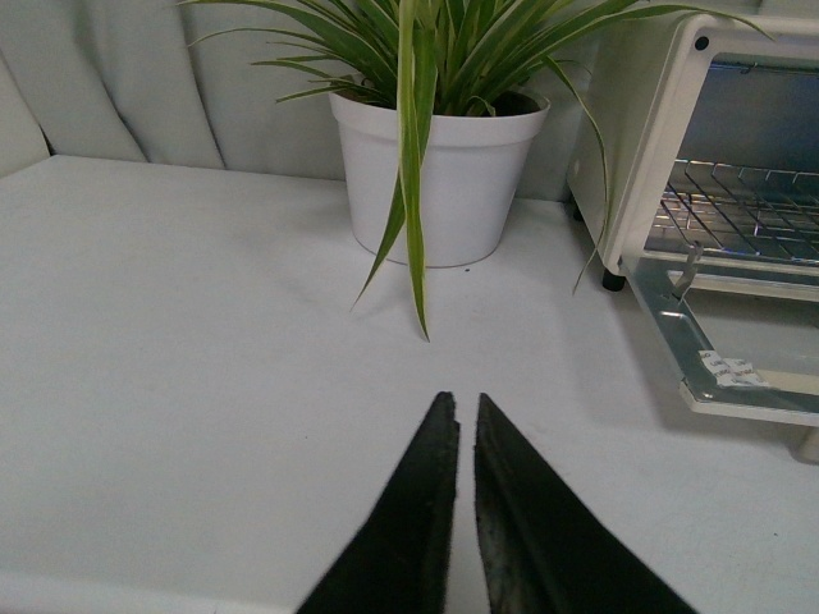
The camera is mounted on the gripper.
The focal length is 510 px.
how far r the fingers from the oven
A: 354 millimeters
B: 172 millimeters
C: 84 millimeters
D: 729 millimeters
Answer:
A
